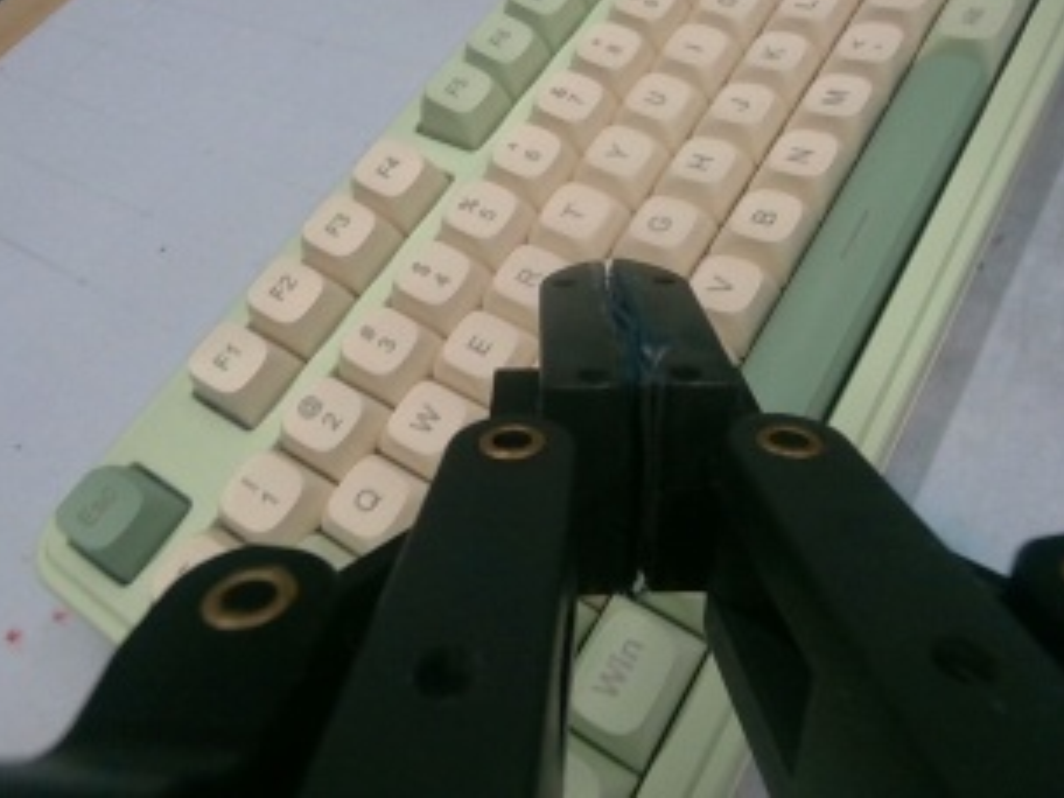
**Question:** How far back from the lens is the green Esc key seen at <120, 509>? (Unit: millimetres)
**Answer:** Around 146 millimetres.

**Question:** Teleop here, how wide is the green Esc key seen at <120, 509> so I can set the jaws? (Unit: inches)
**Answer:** Looks like 0.8 inches.

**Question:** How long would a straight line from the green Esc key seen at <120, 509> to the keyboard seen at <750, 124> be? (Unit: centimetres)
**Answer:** 15.4 centimetres

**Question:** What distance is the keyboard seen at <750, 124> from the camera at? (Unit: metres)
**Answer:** Estimated at 0.171 metres.

